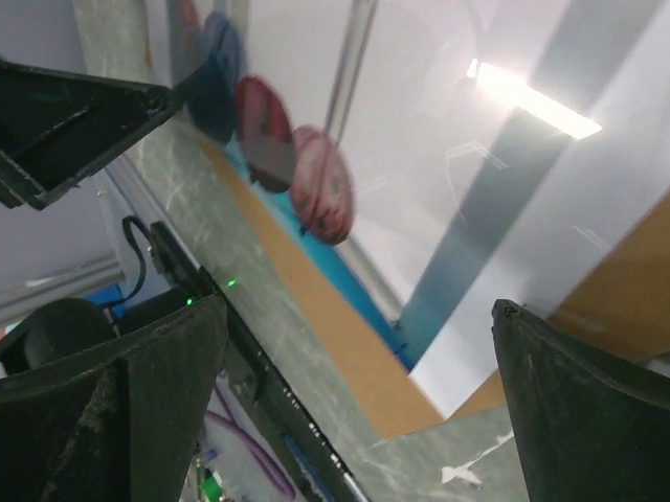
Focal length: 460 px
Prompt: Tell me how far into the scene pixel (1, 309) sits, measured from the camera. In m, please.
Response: 0.675 meters

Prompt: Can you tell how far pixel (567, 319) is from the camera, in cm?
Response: 13.7 centimeters

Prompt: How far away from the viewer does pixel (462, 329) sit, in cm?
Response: 17.6 centimeters

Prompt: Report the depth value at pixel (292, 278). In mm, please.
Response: 286 millimeters

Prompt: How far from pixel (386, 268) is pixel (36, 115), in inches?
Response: 7.1 inches

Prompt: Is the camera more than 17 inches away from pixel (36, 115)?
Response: No

